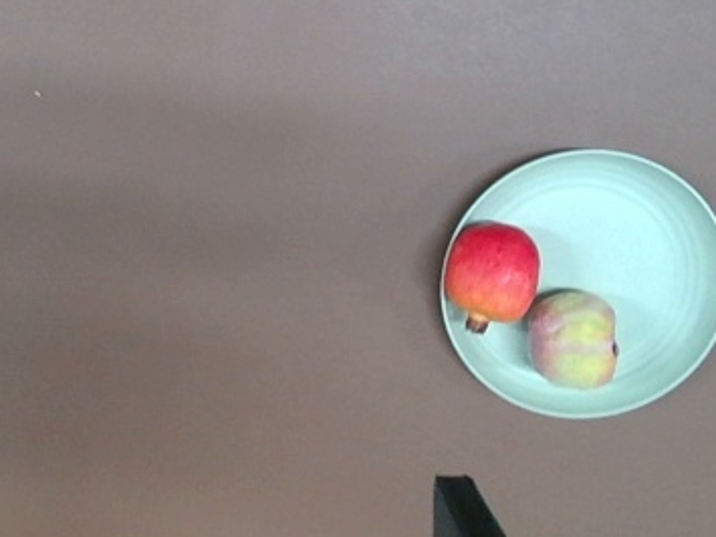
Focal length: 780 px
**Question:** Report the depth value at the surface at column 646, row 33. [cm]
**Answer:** 62.0 cm

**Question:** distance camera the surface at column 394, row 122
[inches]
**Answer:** 25.2 in

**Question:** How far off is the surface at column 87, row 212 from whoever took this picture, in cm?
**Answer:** 66.5 cm

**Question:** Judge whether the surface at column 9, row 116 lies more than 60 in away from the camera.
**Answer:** No

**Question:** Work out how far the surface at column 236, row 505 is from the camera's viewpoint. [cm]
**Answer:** 74.6 cm

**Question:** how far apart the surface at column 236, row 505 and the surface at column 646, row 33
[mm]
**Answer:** 541 mm

